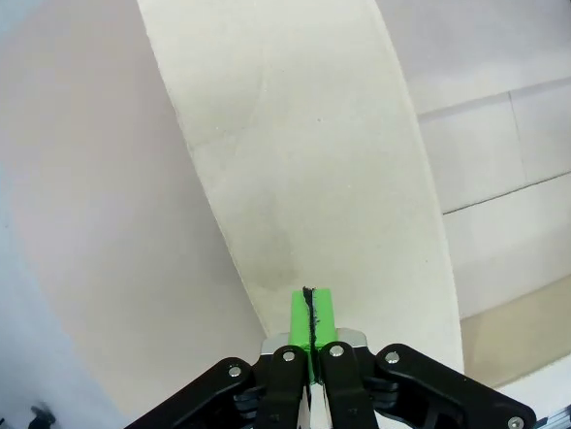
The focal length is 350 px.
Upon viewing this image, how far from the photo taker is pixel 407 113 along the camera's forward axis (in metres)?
0.18

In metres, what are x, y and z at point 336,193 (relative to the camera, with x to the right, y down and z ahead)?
(0.027, -0.011, 0.185)

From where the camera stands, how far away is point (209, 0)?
14.4 cm

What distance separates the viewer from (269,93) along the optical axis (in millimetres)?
162

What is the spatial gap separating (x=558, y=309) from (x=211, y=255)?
1.219ft

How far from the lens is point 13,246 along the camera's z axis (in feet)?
1.25

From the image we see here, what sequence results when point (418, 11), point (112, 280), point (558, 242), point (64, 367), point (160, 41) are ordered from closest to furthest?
point (160, 41)
point (418, 11)
point (558, 242)
point (112, 280)
point (64, 367)

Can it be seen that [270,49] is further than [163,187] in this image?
No

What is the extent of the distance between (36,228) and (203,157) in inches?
13.66

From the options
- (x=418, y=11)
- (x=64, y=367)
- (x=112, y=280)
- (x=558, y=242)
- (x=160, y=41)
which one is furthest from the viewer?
(x=64, y=367)

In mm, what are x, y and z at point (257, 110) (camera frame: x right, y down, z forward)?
(-13, -50, 163)

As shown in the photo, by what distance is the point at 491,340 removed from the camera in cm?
28.9

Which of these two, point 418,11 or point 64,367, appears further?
point 64,367

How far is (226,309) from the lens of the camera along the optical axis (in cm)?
36.2

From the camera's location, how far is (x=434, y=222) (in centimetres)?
20.4

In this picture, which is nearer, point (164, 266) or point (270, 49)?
point (270, 49)

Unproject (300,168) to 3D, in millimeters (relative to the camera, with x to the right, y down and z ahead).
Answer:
(7, -23, 176)

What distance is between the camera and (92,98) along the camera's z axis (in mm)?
313

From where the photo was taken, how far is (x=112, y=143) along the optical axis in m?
0.32

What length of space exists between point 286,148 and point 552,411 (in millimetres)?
391

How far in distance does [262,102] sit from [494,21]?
0.835ft

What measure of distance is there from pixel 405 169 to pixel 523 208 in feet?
0.65

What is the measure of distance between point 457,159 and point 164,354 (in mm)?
392
